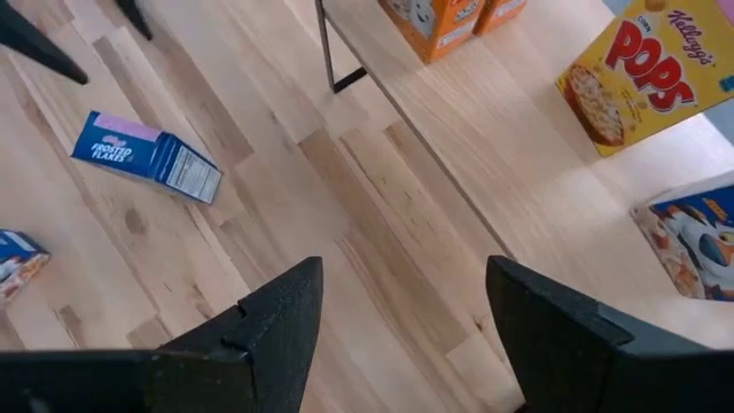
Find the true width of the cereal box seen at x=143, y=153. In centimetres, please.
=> 4.1 cm
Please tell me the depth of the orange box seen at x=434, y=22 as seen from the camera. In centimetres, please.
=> 24.7 cm
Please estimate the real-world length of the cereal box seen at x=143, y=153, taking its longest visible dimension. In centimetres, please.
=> 13.0 cm
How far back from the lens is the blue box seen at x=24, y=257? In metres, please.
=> 0.372 m
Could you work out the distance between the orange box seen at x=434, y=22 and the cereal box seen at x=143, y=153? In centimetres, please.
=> 24.5 cm
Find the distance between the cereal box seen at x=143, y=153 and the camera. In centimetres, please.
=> 29.7 cm
